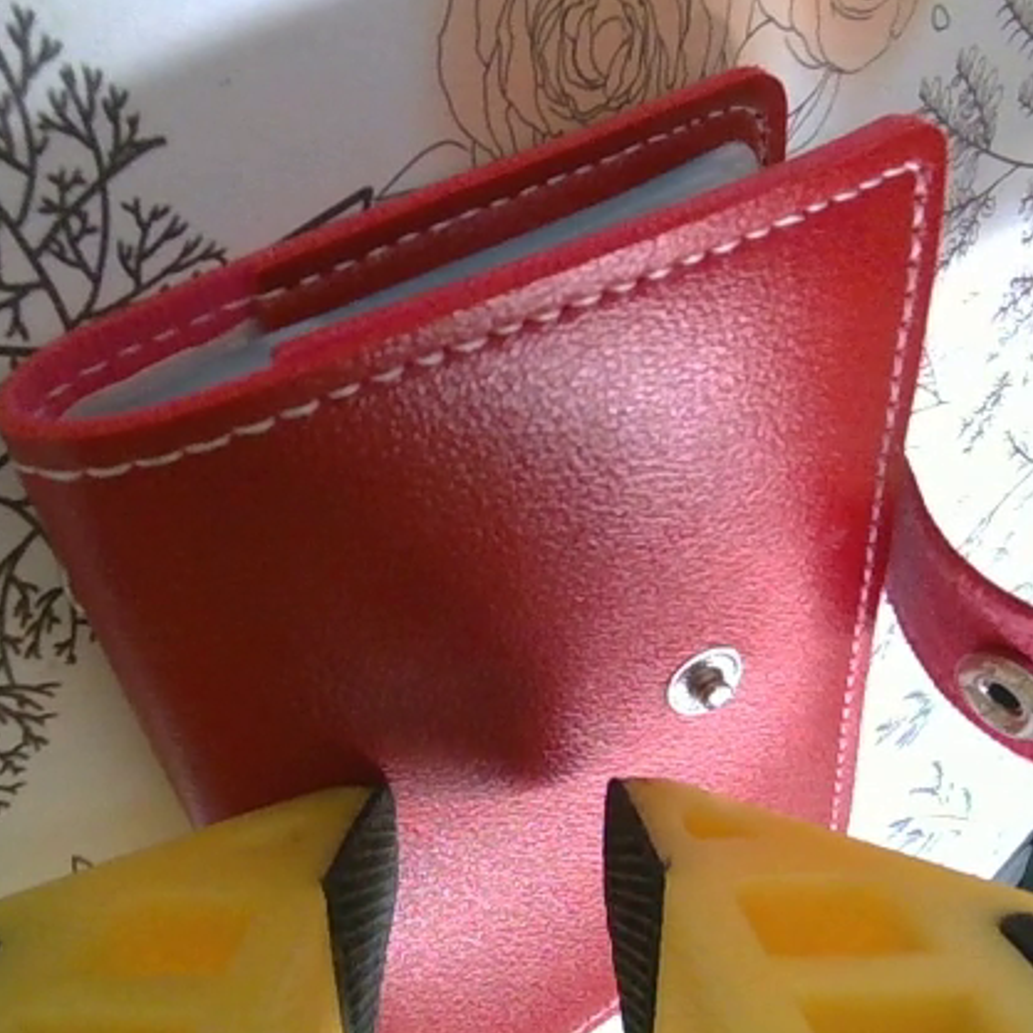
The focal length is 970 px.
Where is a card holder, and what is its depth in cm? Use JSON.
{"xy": [437, 504], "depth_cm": 7.3}
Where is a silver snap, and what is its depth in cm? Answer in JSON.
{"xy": [1004, 694], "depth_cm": 10.1}
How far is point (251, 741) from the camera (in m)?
0.078
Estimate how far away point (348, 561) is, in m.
0.072
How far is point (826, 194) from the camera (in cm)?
7.6
